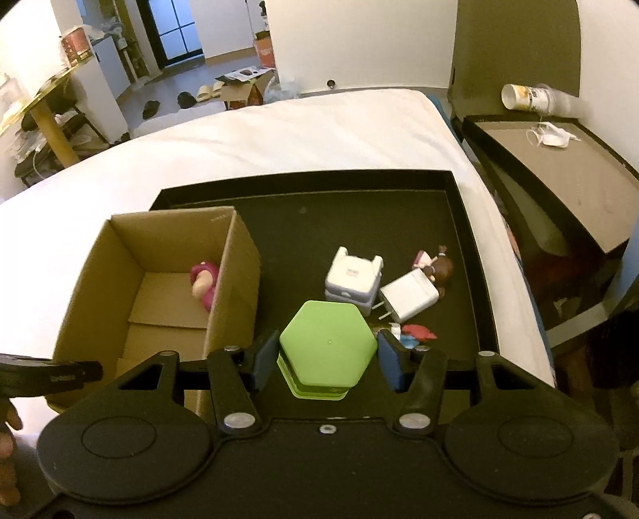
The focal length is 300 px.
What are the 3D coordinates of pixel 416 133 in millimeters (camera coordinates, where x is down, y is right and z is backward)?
(-195, 133, -406)

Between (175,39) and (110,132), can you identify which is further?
(175,39)

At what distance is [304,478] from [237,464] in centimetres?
1.3

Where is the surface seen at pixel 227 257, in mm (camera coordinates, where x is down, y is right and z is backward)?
(-4, -72, -205)

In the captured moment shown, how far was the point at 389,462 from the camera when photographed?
0.044 metres

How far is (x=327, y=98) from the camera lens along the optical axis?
19.52 inches

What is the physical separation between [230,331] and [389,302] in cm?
13.4

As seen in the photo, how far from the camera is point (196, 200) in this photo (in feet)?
1.233

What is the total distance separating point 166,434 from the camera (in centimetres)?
4.6

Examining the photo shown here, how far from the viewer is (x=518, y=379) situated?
67 millimetres

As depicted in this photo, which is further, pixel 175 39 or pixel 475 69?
pixel 175 39

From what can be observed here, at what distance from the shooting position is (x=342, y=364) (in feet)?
0.394

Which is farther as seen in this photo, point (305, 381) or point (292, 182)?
point (292, 182)

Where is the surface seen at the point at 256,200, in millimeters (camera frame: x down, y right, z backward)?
(-80, -91, -365)

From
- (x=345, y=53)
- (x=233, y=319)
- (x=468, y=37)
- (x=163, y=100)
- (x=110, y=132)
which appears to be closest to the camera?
(x=233, y=319)

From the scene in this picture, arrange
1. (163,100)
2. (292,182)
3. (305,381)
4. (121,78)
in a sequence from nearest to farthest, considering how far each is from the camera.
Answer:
(305,381) → (292,182) → (163,100) → (121,78)

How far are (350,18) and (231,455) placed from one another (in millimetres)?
1466

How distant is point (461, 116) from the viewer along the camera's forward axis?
0.511 metres

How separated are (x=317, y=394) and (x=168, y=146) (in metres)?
0.546

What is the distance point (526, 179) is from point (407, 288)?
27.2 centimetres

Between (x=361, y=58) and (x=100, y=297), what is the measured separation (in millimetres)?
1421

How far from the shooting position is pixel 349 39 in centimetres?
107.7

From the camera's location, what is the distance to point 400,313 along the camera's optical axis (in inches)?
9.67
